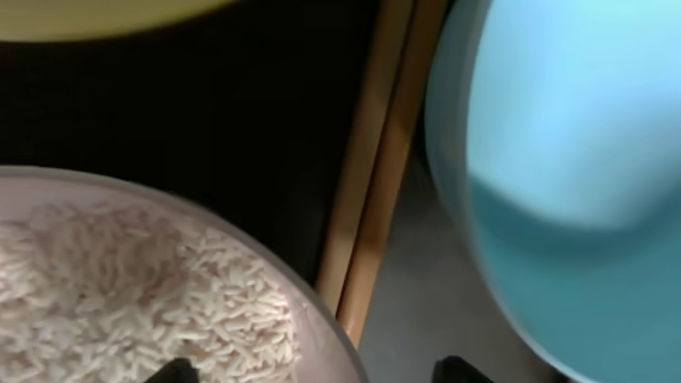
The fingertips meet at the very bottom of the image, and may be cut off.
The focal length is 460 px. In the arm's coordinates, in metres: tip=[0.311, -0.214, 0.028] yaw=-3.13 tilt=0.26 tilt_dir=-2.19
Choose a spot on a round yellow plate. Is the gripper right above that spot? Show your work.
Round yellow plate: pixel (23, 3)
Going straight down, the gripper lands at: (296, 336)
Gap right in the picture ≈ -0.057 m
Gap up in the picture ≈ 0.076 m
Picture right, in the arm's axes = (cos(yaw), sin(yaw)) = (cos(-3.13), sin(-3.13)) = (-1.000, -0.012)
Picture up, in the arm's axes = (-sin(yaw), cos(yaw)) = (0.012, -1.000)
Move = gap right · picture right + gap up · picture up = -0.057 · (-1.000, -0.012) + 0.076 · (0.012, -1.000) = (0.058, -0.075) m
Goal = tip + move = (0.311, -0.214) + (0.058, -0.075) = (0.369, -0.289) m
Length of the move = √(0.058² + (-0.075)²) = 0.095 m
Lined up (within 0.02 m)? 0.095 ≥ 0.02, so no
